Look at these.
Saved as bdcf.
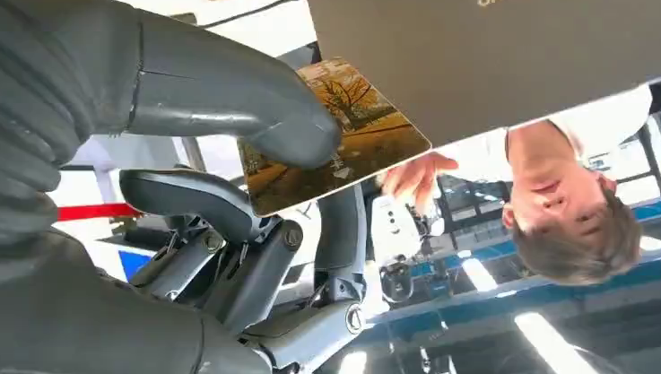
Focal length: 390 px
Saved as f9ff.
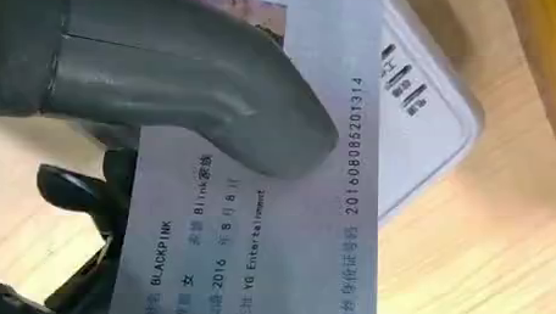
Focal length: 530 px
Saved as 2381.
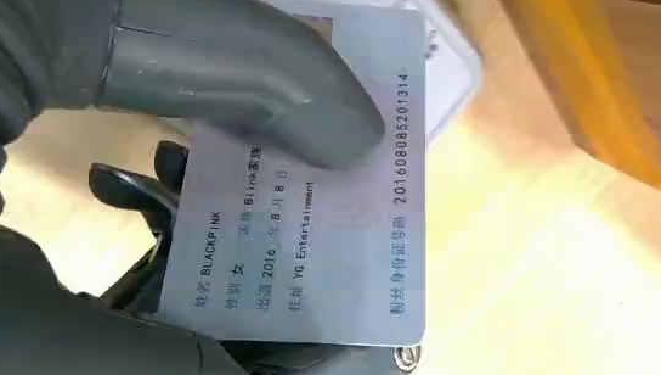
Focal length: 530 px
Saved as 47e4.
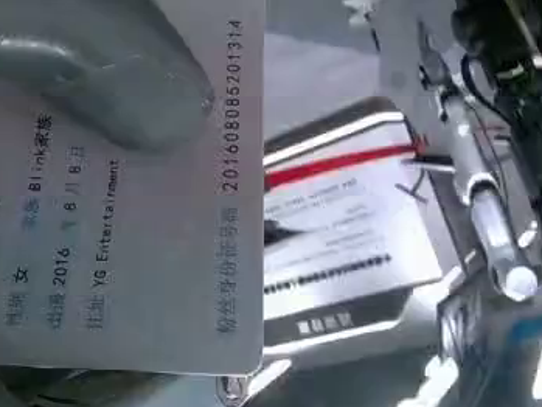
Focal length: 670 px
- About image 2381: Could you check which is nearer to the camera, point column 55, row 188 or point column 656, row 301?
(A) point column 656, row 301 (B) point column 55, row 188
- (B)
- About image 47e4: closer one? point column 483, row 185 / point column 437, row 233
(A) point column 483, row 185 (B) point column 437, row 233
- (A)
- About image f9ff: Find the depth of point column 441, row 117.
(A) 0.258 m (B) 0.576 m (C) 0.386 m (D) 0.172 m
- (D)
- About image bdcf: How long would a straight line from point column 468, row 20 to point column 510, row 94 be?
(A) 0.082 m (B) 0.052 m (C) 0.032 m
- (A)
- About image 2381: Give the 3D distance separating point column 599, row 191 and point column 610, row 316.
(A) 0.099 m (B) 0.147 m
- (A)
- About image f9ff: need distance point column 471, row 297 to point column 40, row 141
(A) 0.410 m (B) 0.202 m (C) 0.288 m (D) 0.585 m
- (B)
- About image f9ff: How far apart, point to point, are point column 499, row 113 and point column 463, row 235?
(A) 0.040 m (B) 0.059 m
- (B)
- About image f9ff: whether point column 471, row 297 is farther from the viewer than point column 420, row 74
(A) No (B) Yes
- (B)
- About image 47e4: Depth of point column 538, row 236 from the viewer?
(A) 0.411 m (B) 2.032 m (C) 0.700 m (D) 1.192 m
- (B)
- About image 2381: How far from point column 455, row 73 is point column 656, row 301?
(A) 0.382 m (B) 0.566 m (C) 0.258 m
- (C)
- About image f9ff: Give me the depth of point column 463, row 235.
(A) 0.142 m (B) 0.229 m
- (B)
